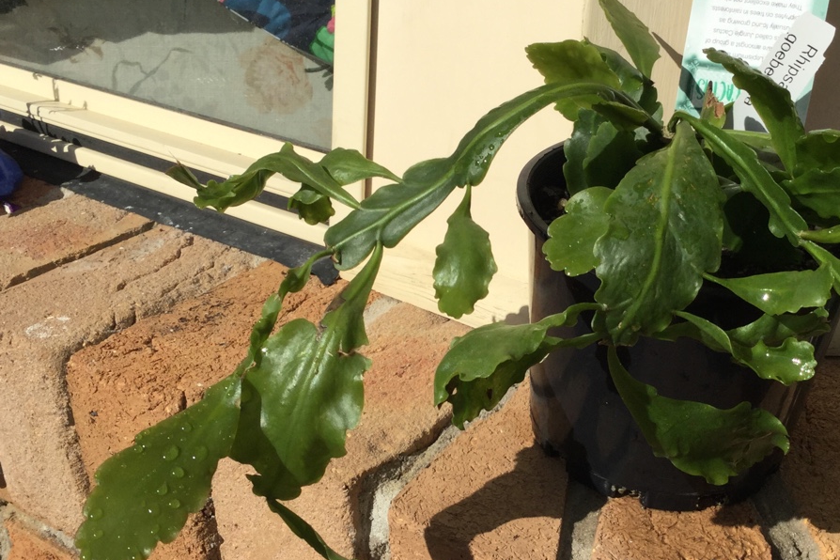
Prompt: How far do you reckon the black plastic pot located at (667,366) is from the brick located at (337,509)?
Response: About 16.3 cm, straight-line.

Prompt: What is the distance between the camera and the black plastic pot?
Response: Somewhere near 54.7 cm.

